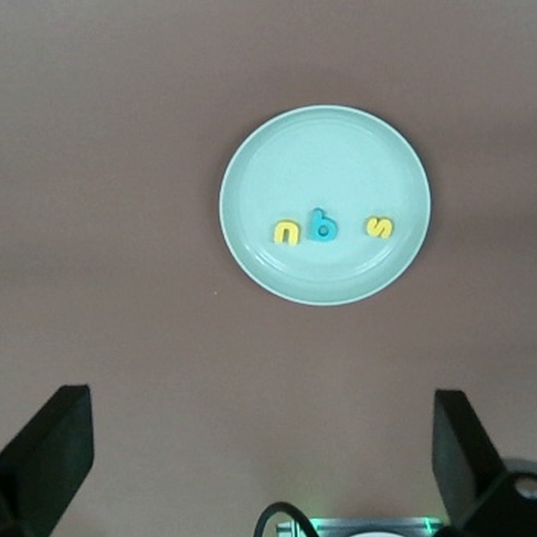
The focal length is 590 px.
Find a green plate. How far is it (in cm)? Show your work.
Pixel: (319, 147)
Opposite edges: (218, 205), (430, 205)
Span in the image = 430 - 218 = 212 px
Physical span ~ 20.0 cm
Distance = focal length * physical span / span in the image = 590 * 20.0 / 212 = 55.7 cm
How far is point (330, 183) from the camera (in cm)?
57.2
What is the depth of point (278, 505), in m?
0.691
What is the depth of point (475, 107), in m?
0.553
